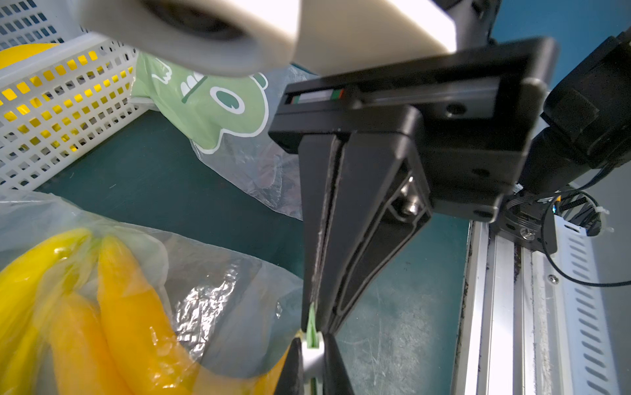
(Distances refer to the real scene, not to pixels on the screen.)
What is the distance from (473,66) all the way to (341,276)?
7.8cm

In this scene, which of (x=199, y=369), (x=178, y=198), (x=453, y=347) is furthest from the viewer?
(x=178, y=198)

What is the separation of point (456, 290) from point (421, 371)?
0.08 m

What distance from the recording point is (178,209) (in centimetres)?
22.7

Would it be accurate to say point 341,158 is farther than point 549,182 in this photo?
No

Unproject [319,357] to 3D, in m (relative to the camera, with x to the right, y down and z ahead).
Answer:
(0.003, 0.053, 0.081)

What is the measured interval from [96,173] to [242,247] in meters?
0.18

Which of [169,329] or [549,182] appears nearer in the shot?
[169,329]

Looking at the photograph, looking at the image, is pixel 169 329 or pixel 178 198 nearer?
pixel 169 329

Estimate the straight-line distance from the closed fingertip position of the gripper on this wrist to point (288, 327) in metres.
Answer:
0.10

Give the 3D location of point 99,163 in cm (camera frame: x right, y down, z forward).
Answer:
(-23.6, -4.3, 24.4)

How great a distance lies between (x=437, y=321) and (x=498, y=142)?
0.608ft

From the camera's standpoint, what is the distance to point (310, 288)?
9.3cm

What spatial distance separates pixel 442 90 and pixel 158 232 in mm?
242

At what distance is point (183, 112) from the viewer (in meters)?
0.24

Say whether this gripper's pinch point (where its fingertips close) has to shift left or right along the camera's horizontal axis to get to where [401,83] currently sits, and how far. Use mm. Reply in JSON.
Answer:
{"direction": "right", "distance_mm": 32}

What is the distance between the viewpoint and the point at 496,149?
7.3 cm

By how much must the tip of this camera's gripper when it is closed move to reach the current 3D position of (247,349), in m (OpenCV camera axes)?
(-0.051, 0.055, 0.077)

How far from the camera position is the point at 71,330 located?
0.15 meters

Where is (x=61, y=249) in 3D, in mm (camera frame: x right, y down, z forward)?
(-191, 31, 167)

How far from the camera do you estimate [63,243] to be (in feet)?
0.55

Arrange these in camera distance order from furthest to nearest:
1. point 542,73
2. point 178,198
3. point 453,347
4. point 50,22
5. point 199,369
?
point 50,22 > point 178,198 > point 453,347 > point 199,369 > point 542,73

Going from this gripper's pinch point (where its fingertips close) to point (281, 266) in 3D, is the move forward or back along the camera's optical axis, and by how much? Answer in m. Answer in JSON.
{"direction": "forward", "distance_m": 0.115}

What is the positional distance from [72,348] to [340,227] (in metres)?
0.19

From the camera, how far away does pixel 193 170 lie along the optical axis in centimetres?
25.2

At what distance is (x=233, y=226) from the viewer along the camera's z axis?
22.4 cm

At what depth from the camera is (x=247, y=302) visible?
19.0cm
